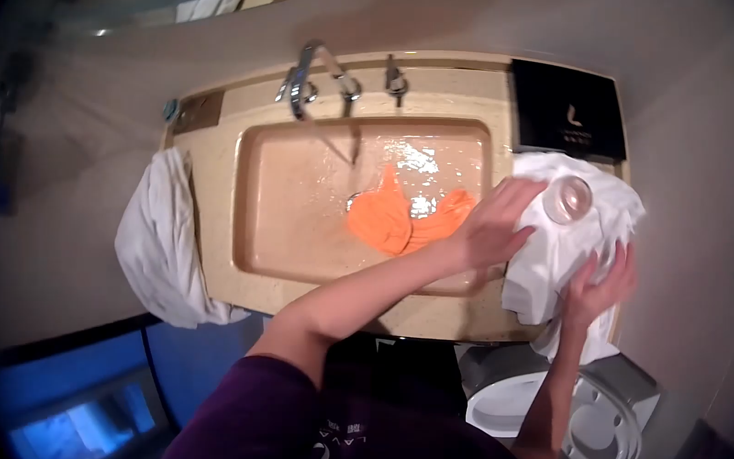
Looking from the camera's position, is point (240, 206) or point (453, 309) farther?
point (240, 206)

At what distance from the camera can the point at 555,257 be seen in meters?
0.447

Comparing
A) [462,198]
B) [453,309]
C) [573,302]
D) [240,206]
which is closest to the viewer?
[573,302]

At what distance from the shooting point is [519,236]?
1.168 feet

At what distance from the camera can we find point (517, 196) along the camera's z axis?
0.329 m

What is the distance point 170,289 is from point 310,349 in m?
0.563

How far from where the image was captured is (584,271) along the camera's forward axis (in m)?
0.344

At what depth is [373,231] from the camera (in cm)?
62.9

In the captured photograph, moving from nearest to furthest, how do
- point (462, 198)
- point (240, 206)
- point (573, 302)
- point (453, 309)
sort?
point (573, 302)
point (453, 309)
point (462, 198)
point (240, 206)

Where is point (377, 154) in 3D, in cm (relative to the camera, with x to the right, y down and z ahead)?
(2.4, -17.4, 64.5)

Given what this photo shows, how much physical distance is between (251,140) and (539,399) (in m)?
0.840

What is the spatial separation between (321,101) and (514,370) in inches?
57.62

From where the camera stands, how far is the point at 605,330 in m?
0.393

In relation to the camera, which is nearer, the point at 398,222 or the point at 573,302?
the point at 573,302

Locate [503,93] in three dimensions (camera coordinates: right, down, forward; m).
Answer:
(0.272, -0.270, 0.471)

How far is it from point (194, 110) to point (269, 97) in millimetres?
249

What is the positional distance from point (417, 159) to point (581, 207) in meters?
0.370

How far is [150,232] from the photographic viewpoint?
1.733 ft

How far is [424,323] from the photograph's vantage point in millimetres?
525

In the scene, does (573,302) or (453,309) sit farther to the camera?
(453,309)

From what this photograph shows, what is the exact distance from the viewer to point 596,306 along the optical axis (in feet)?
1.000

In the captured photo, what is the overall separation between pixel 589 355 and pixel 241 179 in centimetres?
91.9

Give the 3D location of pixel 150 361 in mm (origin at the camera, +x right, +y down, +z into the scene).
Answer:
(-1997, 1235, 1819)
